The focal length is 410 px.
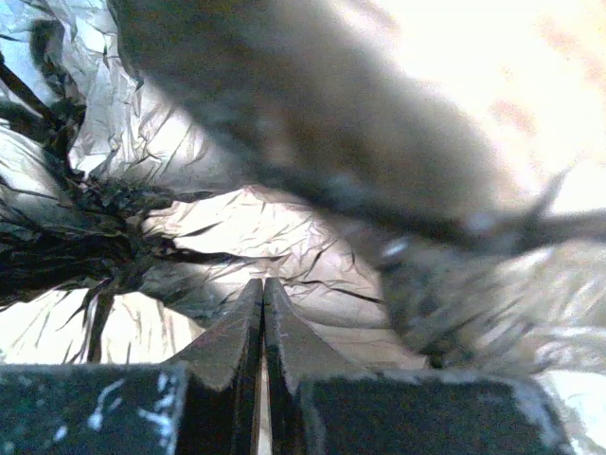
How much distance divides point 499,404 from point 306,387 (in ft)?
0.050

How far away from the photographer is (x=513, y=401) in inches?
1.29

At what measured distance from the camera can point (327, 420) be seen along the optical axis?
0.031 m

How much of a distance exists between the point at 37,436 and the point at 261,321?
0.259 ft

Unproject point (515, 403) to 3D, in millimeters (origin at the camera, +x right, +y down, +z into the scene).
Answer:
(17, 14, 33)

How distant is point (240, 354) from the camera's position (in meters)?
0.080

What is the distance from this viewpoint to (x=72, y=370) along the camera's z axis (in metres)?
0.033

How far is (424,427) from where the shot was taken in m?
0.031

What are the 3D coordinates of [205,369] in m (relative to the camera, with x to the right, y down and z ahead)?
(-0.017, 0.025, 0.072)

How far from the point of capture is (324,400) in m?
0.032

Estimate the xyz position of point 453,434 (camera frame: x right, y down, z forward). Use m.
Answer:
(0.011, 0.015, 0.031)

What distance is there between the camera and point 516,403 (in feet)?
0.108

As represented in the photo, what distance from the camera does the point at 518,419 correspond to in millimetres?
32

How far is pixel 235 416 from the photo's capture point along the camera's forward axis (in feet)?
0.159
